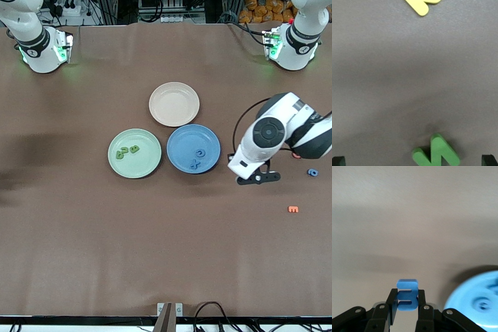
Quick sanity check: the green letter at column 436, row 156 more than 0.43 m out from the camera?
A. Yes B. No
B
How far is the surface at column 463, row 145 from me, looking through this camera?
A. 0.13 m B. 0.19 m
B
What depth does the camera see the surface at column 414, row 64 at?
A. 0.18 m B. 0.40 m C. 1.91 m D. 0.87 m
A
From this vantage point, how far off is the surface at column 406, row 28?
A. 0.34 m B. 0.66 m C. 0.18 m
C
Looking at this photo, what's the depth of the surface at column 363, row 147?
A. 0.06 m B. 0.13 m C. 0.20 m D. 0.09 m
C
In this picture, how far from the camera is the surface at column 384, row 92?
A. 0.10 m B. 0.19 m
B
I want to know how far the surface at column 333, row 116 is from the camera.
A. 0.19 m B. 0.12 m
A
